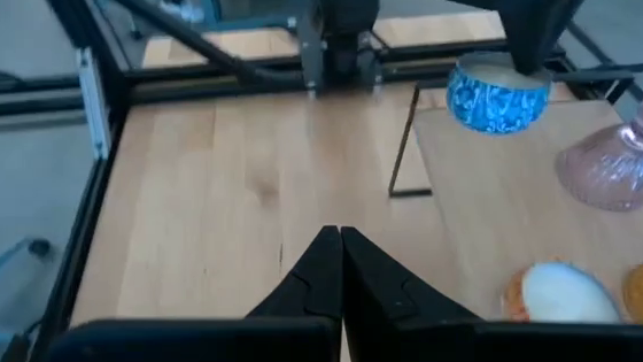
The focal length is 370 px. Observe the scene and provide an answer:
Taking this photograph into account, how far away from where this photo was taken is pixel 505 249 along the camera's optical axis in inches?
11.16

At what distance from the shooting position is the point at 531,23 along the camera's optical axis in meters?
0.223

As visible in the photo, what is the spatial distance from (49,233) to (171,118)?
1.149 metres

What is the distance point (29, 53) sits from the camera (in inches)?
80.12

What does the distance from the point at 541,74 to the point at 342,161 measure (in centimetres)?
30.6

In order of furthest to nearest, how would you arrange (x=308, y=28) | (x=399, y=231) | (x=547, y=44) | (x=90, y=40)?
(x=308, y=28) → (x=90, y=40) → (x=399, y=231) → (x=547, y=44)

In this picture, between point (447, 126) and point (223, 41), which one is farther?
point (223, 41)

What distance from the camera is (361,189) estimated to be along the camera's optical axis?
0.494 metres

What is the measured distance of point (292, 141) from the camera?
0.544 m

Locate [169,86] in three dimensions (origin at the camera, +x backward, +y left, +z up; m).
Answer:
(-0.598, 0.249, 0.154)

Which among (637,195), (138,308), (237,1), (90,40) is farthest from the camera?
(237,1)

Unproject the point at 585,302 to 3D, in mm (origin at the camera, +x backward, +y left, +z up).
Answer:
(-229, -158, -73)

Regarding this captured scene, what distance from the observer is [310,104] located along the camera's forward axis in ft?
1.944

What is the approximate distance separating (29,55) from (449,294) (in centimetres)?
254.3

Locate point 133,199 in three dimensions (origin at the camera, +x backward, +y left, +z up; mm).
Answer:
(-485, 249, -24)

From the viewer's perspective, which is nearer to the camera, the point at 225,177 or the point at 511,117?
the point at 511,117

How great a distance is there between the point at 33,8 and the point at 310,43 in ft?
8.688

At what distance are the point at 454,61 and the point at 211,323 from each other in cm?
67.7

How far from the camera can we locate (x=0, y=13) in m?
2.295

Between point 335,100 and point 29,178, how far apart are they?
156.5 centimetres

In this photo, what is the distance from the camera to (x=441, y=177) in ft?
1.061

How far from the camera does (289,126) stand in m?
0.561

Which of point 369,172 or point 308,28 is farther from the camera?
point 308,28
